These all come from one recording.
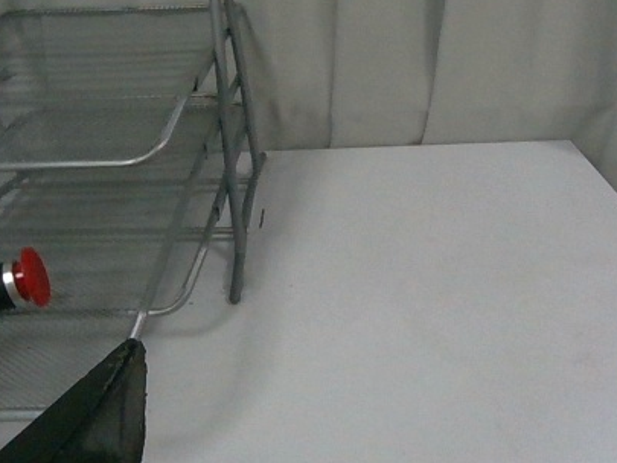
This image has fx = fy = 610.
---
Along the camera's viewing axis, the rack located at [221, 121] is 500 millimetres out.
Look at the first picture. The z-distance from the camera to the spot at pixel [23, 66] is 637 millimetres.
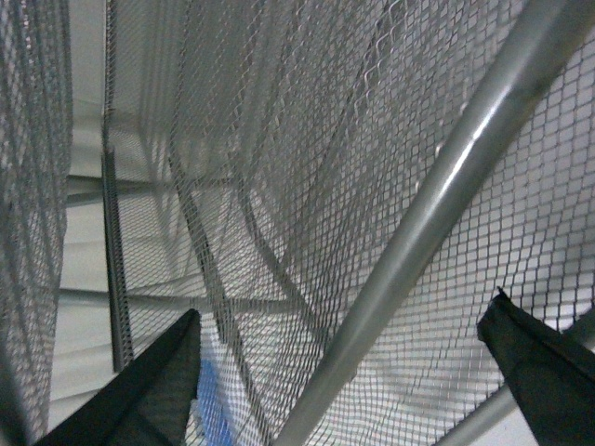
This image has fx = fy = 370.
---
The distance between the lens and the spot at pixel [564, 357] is 74 millimetres.
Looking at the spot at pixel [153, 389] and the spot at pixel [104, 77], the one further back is the spot at pixel [104, 77].
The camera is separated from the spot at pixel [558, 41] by 76 millimetres.
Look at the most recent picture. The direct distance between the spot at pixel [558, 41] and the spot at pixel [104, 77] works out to 329 millimetres.
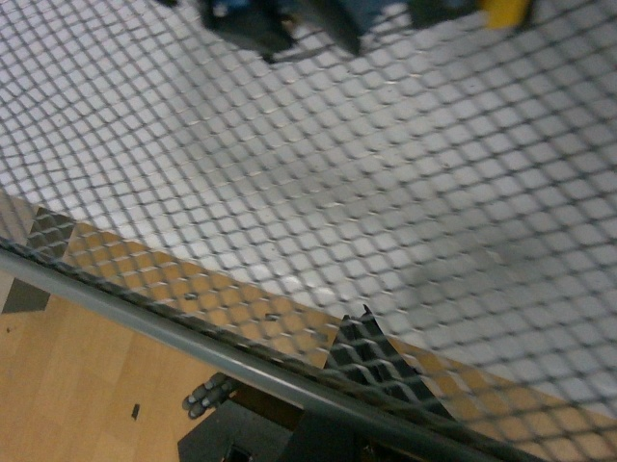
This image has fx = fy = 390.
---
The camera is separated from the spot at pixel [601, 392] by 120 millimetres.
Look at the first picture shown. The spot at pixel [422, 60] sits 679 millimetres from the camera.
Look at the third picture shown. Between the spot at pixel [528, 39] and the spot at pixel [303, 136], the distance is 87 millimetres.
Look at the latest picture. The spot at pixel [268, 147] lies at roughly 160 millimetres from the camera.
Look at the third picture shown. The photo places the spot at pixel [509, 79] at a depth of 135 millimetres.
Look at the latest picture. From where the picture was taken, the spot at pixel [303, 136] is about 156 millimetres away.
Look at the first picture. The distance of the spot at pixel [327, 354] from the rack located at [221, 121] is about 207 millimetres.
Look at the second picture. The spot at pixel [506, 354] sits 91 millimetres from the camera.
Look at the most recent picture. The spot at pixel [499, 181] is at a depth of 134 millimetres.
